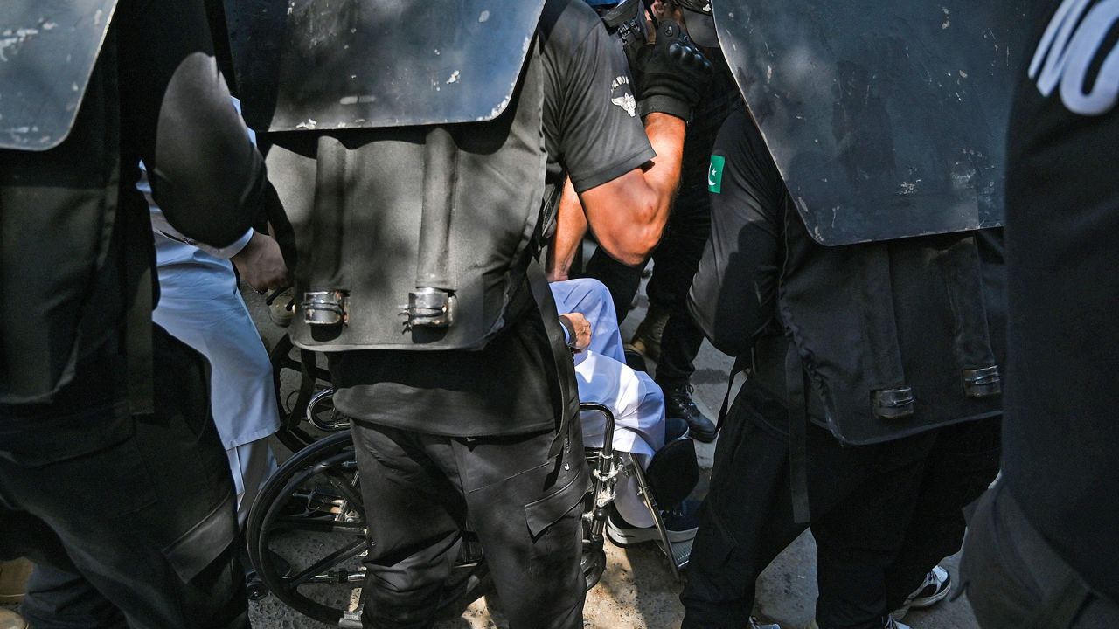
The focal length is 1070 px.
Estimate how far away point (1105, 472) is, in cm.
113.8
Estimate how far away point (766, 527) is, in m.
1.883
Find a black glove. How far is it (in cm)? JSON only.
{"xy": [670, 72], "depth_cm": 170.3}
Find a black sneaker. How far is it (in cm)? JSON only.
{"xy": [642, 534], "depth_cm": 242.3}
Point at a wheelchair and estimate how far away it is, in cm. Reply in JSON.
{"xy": [340, 524], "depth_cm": 225.9}
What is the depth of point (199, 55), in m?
1.423
